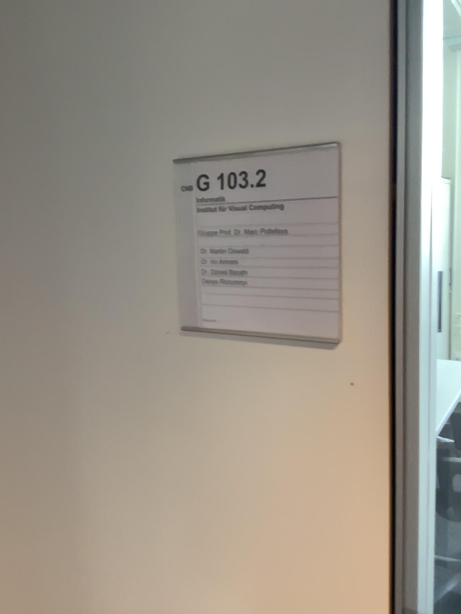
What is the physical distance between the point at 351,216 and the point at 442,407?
1.66 metres

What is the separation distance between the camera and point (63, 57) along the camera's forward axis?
764 millimetres

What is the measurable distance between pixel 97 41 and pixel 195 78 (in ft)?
0.55

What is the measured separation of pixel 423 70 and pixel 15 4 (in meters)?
0.59

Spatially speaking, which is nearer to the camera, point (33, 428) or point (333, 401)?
point (333, 401)

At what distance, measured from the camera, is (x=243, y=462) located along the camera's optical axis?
2.33 ft

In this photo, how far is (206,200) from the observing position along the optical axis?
68 centimetres

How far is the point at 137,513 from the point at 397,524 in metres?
0.38

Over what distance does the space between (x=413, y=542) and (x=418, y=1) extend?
0.57m

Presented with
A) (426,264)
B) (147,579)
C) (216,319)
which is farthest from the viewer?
(147,579)

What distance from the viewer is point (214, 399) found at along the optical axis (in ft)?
2.36

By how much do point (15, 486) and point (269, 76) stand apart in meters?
0.78

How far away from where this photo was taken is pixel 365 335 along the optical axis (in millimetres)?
606

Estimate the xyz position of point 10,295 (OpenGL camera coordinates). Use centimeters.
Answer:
(-35, 2, -90)

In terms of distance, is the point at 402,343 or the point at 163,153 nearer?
the point at 402,343

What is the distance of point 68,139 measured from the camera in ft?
2.56

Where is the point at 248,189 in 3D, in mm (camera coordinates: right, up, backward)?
(21, 136, -647)

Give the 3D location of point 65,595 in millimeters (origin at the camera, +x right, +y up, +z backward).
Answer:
(-268, -469, -932)

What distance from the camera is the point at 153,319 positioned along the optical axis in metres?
0.75

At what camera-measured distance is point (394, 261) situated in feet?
1.89

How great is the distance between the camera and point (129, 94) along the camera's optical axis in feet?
2.35

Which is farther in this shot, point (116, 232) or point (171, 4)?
point (116, 232)

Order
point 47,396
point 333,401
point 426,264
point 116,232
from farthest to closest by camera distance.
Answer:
point 47,396, point 116,232, point 333,401, point 426,264
